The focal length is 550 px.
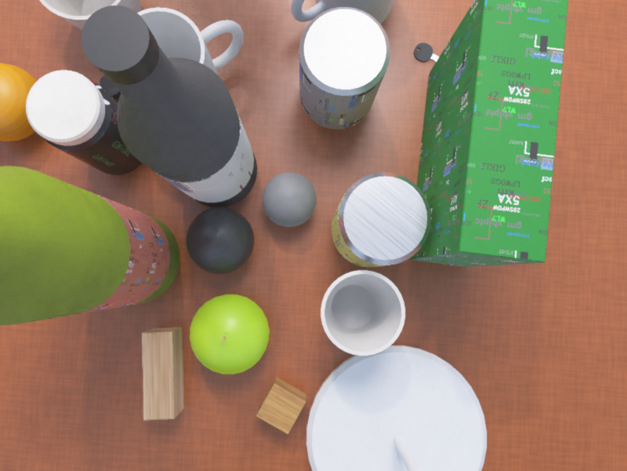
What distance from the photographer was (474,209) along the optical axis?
367 millimetres

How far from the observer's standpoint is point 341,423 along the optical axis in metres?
0.509

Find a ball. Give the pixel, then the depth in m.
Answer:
(289,199), 0.490 m

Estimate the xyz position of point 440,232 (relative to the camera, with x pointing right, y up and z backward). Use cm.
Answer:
(9.8, 0.2, -42.1)

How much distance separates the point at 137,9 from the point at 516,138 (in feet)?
1.230

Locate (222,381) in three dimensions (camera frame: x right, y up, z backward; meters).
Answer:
(-0.087, -0.140, -0.527)

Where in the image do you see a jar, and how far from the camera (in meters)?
(79, 121), 0.411 meters

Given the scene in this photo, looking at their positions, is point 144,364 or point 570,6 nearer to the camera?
point 144,364

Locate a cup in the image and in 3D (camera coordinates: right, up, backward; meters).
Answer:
(363,312), at (0.048, -0.075, -0.531)

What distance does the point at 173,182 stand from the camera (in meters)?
0.405

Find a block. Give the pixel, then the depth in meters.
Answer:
(162, 373), 0.485 meters

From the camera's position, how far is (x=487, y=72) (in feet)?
1.227

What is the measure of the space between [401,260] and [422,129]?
176mm

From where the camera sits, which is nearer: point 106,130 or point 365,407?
point 106,130

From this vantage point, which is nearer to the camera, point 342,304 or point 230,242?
point 230,242

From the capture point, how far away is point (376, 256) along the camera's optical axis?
1.407 ft

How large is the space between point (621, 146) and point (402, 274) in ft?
0.844

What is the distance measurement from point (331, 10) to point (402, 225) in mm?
183

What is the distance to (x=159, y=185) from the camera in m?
0.540

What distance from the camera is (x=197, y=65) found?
13.63 inches

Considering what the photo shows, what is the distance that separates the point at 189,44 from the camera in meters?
0.504
